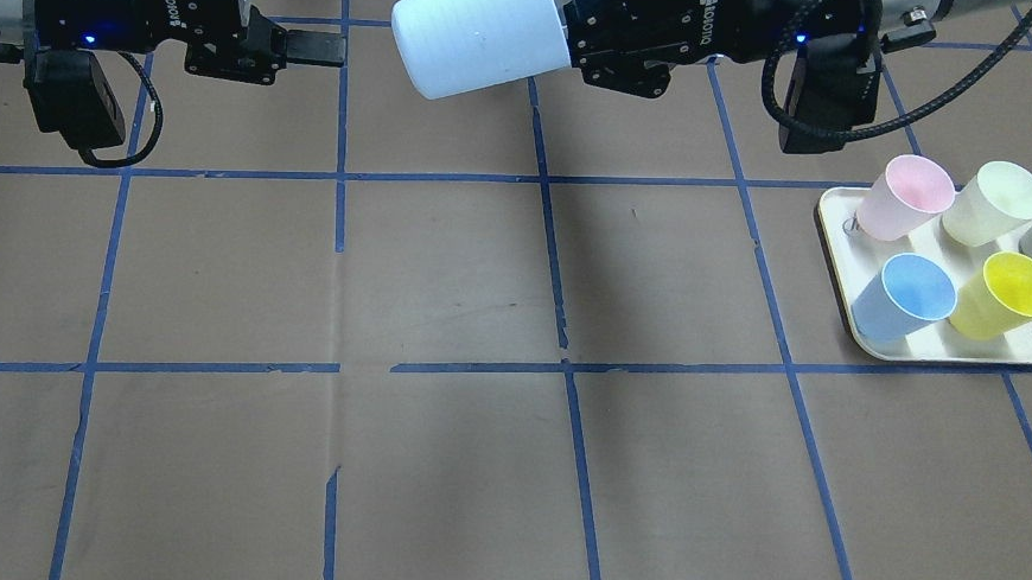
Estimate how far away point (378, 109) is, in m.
1.021
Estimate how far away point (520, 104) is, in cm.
103.7
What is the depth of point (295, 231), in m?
0.933
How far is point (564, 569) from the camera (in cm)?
76.5
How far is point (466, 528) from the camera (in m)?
0.775
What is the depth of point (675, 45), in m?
0.480
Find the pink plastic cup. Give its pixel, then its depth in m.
(911, 191), 0.941 m
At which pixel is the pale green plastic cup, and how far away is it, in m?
(1001, 196), 0.940 m
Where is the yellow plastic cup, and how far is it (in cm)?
(1008, 291), 88.3 cm
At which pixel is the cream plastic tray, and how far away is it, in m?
(927, 293), 0.870 m
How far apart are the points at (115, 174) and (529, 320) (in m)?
0.498
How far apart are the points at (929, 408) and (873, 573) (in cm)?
19.7
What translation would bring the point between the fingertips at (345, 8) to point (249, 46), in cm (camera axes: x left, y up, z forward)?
6.2, -1.8, 1.9
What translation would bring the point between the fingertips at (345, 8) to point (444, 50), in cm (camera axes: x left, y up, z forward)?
-5.7, -3.8, -5.3
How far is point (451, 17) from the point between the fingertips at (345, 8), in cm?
8.7
